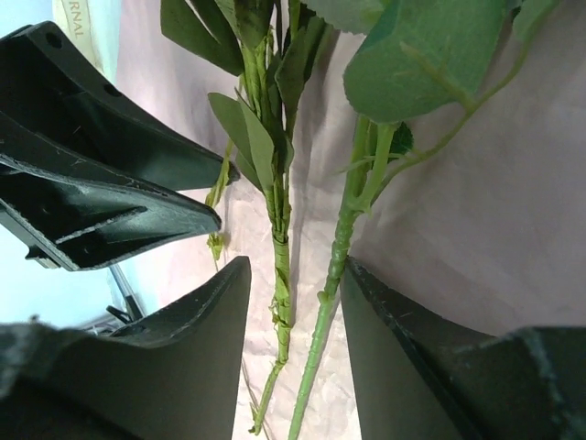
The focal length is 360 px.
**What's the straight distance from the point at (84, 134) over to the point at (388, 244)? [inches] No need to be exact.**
6in

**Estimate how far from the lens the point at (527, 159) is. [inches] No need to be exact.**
3in

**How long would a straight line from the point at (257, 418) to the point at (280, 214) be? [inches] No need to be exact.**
7in

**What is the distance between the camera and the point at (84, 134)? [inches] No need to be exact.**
7in

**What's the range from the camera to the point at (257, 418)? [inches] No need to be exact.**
10in

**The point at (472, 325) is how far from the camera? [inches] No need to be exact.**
4in

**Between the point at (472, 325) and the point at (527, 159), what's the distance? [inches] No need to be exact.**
2in

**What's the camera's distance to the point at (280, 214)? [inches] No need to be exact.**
6in

